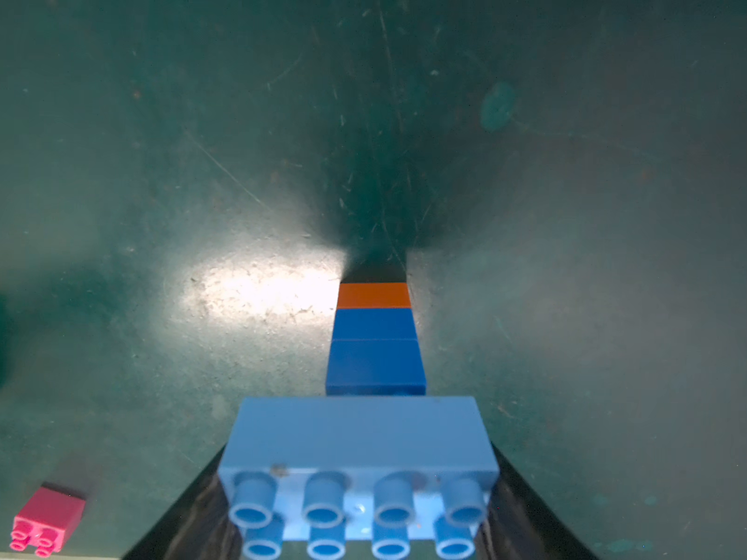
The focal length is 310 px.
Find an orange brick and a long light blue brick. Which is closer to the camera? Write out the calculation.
Orange brick: at (374, 296), depth: about 13.8 cm
Long light blue brick: at (357, 436), depth: about 7.4 cm
Compare the depths: 7.4 < 13.8
Closer to the camera: long light blue brick
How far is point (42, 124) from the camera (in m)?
0.127
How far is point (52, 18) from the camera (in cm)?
11.2
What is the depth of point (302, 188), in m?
0.134
